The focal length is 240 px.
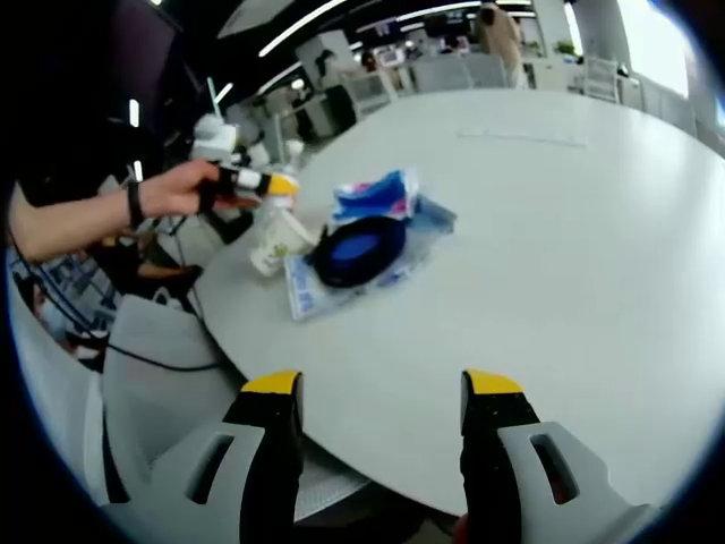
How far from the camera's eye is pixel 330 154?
2.088 ft

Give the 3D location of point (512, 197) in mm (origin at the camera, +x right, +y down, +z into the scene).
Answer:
(183, -90, 269)

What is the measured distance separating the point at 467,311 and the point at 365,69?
2.818 meters

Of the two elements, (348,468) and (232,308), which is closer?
(348,468)

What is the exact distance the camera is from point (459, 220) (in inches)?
10.91

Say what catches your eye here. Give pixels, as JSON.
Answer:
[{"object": "clear plastic sheet", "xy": [306, 295]}]

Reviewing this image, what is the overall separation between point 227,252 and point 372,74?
2430mm

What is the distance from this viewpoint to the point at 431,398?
163 mm

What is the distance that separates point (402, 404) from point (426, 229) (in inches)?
7.30

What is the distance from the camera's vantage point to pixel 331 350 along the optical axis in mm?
223

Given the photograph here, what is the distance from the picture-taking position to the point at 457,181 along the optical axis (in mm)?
331

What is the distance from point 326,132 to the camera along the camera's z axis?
3459mm

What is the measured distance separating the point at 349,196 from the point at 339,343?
220 millimetres

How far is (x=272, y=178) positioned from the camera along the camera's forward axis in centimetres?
31.7

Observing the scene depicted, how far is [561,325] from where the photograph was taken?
15.2 centimetres

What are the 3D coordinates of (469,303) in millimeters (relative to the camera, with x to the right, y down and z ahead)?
(87, 33, 204)

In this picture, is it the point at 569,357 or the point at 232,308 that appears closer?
the point at 569,357
